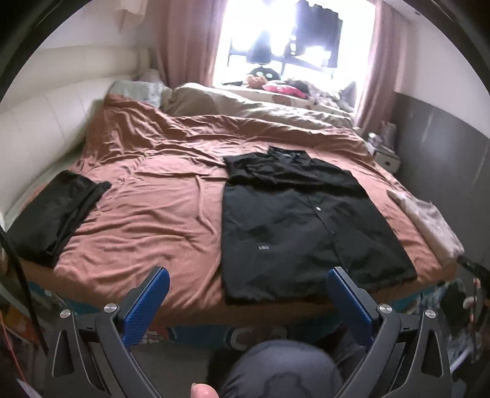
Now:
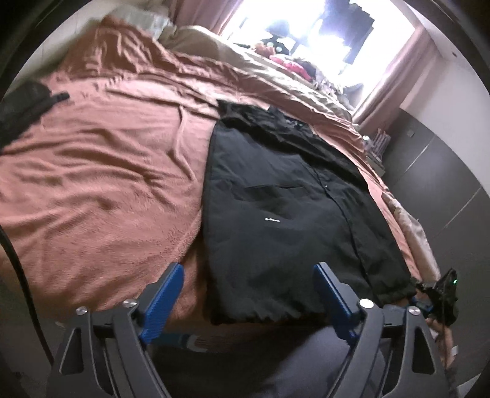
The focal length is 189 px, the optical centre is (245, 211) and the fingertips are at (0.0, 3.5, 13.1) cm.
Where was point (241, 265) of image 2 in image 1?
[240, 276]
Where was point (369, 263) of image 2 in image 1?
[350, 261]
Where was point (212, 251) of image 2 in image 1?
[225, 271]
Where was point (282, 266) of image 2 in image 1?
[266, 273]
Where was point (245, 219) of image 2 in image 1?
[244, 251]
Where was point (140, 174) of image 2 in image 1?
[182, 236]
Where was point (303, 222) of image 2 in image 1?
[287, 244]
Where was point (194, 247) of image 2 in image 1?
[218, 271]
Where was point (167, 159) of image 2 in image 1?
[196, 223]
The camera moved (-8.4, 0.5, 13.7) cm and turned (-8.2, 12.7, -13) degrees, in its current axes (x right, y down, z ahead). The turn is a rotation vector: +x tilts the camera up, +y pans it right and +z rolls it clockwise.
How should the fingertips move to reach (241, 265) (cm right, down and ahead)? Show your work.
In image 1: (240, 276)
Lens distortion: small
Without the rotation = (240, 276) rotated by (8.2, -12.7, 13) degrees = (187, 241)
Shift in x = 187 - 241 = -54 px
Pixels from centre = 187 - 245 = -58 px
Depth = (focal length × move right - pixels from centre × move ahead) / shift = (189 × (-8.4) - (-58) × 13.7) / (-54) = (-1587.6 - (-794.6)) / (-54) = -793 / (-54) = 14.7 cm
Right of the camera = (x - centre x) × depth / focal length = (241 - 245) × 14.7 / 189 = -0.3 cm
Down from the camera = (y - centre y) × depth / focal length = (265 - 211) × 14.7 / 189 = 4.2 cm
From the fingertips = (right, down, depth) - fingertips = (-0.3, 4.2, 14.7) - (0.0, 3.5, 13.1) = (-0.3, 0.7, 1.6) cm
Between the fingers? maybe
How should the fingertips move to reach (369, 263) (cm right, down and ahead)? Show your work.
In image 1: (350, 261)
Lens distortion: too large to triangulate
Depth by eye ≈ 24.3 cm
Right of the camera ≈ 19.3 cm
Down from the camera ≈ 8.1 cm
From the fingertips = (right, down, depth) - fingertips = (19.3, 8.1, 24.3) - (0.0, 3.5, 13.1) = (19.3, 4.6, 11.2) cm
Between the fingers? no
